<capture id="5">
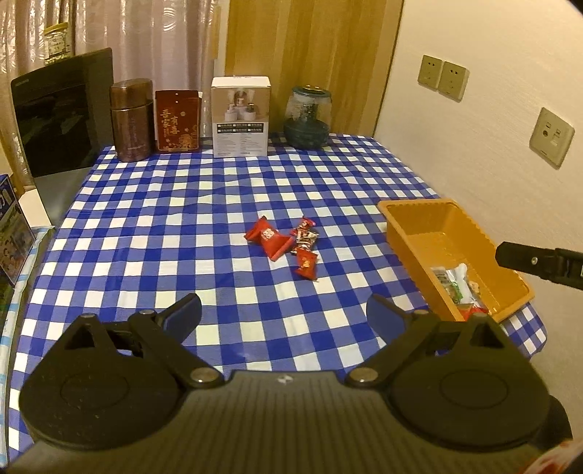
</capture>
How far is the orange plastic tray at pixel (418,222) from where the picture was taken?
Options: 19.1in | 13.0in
19.1in
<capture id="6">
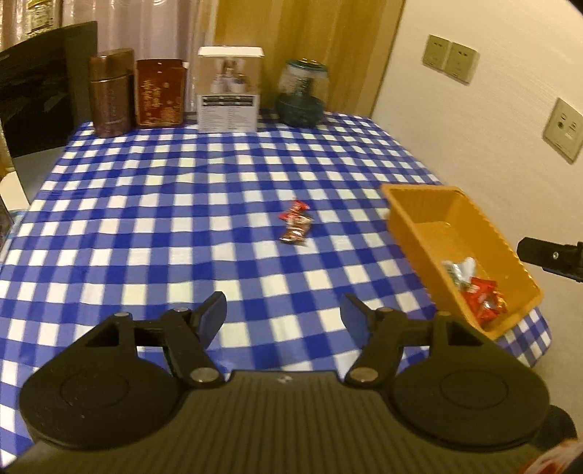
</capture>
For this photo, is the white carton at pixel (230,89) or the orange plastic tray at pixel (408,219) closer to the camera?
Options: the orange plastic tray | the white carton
the orange plastic tray
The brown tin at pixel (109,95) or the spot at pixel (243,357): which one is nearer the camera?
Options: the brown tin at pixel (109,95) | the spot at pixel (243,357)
the spot at pixel (243,357)
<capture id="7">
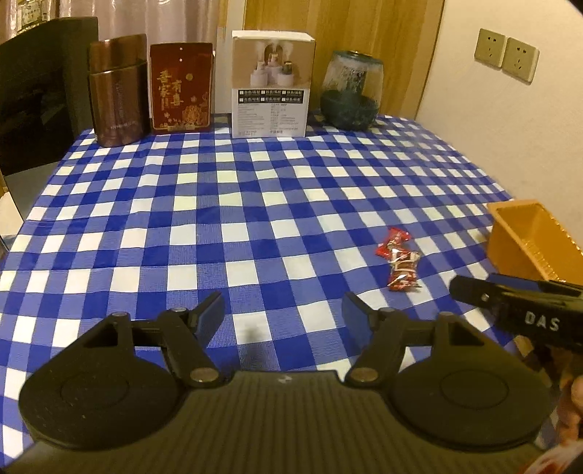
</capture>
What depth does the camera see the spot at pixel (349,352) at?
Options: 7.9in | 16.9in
7.9in
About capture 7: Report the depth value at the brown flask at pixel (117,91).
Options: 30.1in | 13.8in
13.8in
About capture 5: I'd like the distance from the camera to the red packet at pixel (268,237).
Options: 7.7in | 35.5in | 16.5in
16.5in
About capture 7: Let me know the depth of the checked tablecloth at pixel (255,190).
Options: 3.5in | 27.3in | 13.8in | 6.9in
13.8in
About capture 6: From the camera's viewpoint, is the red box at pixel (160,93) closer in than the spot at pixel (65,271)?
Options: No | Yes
No
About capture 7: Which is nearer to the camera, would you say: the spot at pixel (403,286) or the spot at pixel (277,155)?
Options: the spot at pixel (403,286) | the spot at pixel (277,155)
the spot at pixel (403,286)
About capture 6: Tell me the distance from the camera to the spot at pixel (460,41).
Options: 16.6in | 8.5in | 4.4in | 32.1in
16.6in
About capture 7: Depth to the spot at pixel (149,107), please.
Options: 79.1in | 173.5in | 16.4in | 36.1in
16.4in
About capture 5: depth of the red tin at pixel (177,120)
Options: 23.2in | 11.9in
23.2in
